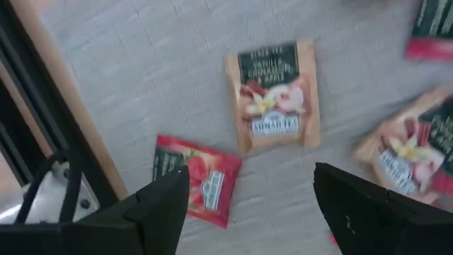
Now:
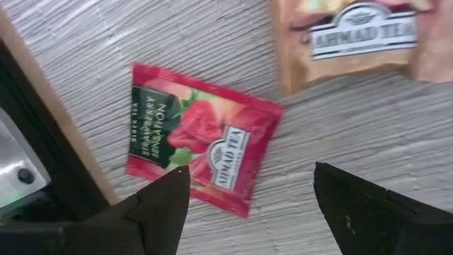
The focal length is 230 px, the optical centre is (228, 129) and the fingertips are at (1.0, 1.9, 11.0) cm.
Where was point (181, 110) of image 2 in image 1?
[185, 161]
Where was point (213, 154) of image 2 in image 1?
[204, 187]
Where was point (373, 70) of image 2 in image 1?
[283, 142]
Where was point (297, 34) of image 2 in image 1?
[245, 122]
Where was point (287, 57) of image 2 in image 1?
[242, 133]
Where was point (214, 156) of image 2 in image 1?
[205, 189]
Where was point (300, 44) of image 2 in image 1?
[247, 127]
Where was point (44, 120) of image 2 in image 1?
[97, 167]
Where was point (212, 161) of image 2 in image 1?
[203, 192]
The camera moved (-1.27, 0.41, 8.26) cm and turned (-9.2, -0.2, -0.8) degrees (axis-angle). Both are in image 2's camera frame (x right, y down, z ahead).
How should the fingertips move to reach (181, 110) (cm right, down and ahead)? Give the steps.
Match in image 1: (185, 161)
Lens distortion: small, but there's too little parallax to triangulate reliably
Depth ≈ 11.5 cm
Right of the camera = (x - centre x) · depth / focal length = (181 - 228) · 11.5 / 230 = -2.4 cm
Down from the camera = (y - centre y) · depth / focal length = (110 - 129) · 11.5 / 230 = -0.9 cm
Offset = (right, down, depth) - fingertips = (-2.4, -0.9, 11.5) - (1.0, 1.9, 11.0) = (-3.4, -2.8, 0.5) cm
Between the fingers? no
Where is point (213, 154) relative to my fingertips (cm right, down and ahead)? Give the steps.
Match in image 1: (204, 187)
Lens distortion: small
Corrected for the turn = (204, 187) rotated by (9.2, 0.2, 0.8) degrees = (205, 149)
Shift in x = 205 - 213 = -8 px, too small to triangulate
Depth ≈ 11.7 cm
Right of the camera = (x - centre x) · depth / focal length = (213 - 228) · 11.7 / 230 = -0.8 cm
Down from the camera = (y - centre y) · depth / focal length = (154 - 129) · 11.7 / 230 = 1.3 cm
Offset = (right, down, depth) - fingertips = (-0.8, 1.3, 11.7) - (1.0, 1.9, 11.0) = (-1.8, -0.6, 0.7) cm
Between the fingers? maybe
